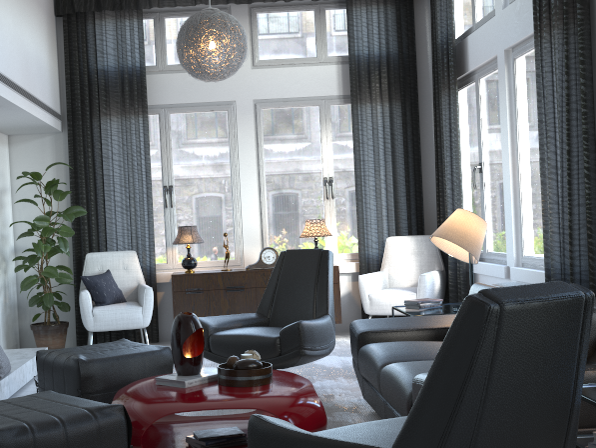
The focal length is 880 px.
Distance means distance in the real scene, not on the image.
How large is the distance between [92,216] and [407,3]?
10.9 feet

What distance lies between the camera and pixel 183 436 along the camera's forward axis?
13.5 ft

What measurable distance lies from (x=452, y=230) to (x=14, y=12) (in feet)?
10.8

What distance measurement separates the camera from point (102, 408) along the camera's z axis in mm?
3093

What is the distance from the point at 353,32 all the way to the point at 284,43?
62 cm

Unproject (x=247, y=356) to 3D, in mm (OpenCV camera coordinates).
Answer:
(-223, 579, 3854)

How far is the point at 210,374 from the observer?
12.9 ft

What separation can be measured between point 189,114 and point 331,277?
2.87m

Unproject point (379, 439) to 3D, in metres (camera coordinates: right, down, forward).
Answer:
(0.23, 0.61, 2.54)

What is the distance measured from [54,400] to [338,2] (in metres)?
5.47

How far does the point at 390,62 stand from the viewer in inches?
308

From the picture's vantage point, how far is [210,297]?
7.31 metres

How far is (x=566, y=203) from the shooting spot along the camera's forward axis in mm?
4928

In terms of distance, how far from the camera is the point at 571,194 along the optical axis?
485 cm

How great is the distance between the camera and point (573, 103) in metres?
4.84

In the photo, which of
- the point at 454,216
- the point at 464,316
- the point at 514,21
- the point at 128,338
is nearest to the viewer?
the point at 464,316

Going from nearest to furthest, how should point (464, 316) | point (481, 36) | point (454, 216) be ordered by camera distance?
point (464, 316) → point (454, 216) → point (481, 36)

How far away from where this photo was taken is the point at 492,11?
6.50 metres

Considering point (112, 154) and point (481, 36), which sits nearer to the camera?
point (481, 36)

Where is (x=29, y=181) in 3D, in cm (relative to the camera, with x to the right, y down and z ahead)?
(-237, -38, 766)

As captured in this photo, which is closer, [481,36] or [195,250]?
[481,36]

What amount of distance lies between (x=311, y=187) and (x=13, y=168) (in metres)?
2.65

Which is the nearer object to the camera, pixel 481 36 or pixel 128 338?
pixel 481 36
